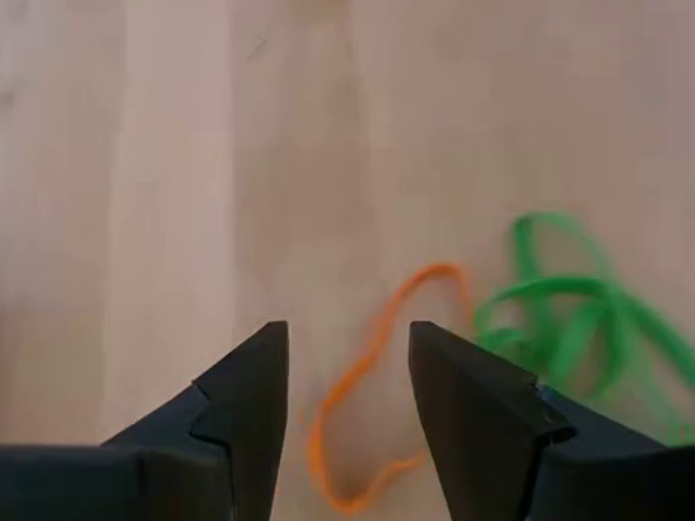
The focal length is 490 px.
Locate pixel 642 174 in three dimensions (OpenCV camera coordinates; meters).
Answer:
(0.092, -0.027, 0.160)

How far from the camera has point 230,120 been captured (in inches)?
7.08

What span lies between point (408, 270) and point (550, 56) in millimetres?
93

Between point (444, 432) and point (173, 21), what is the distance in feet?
0.626

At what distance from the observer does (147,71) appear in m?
0.191

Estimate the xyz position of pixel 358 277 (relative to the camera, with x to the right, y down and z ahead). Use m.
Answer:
(0.003, 0.006, 0.156)

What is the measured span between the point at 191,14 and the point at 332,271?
0.128 meters

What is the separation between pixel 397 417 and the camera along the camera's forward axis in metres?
0.142

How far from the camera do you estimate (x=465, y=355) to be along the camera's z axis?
8.8 centimetres

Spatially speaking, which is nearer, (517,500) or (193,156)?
(517,500)

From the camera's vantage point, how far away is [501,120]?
170 mm

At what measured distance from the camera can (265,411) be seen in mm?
74

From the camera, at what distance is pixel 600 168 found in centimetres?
16.2

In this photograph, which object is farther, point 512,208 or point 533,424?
point 512,208

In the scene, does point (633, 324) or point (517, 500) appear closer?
point (517, 500)

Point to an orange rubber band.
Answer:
[373,389]

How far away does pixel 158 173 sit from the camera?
175 mm

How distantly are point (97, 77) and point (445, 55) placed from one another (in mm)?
138

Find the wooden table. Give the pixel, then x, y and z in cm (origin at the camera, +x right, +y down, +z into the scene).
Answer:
(123, 168), at (-8.4, -3.4, 17.7)
